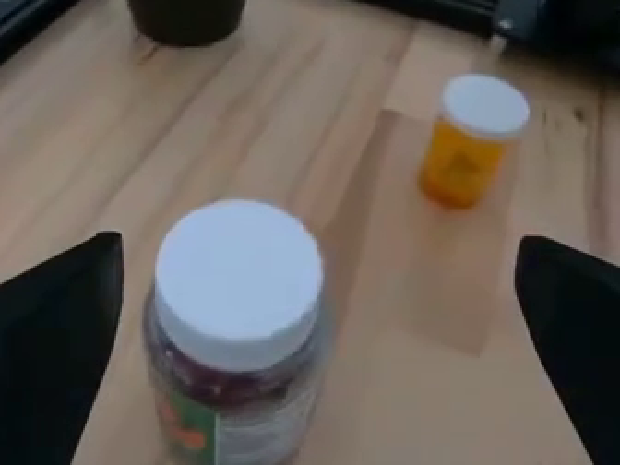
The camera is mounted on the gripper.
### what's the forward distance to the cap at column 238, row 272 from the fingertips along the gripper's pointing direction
Approx. 5.7cm

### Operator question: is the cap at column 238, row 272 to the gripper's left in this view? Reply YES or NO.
YES

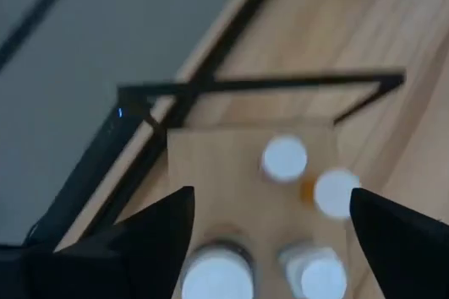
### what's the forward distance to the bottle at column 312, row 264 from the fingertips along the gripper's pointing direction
Approx. 8.5cm

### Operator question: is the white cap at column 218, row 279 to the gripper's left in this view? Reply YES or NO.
YES

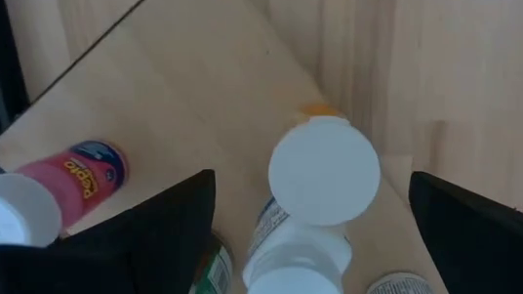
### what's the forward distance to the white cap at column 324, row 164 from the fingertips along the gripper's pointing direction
Approx. 1.7cm

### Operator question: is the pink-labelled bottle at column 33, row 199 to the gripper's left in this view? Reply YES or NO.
YES

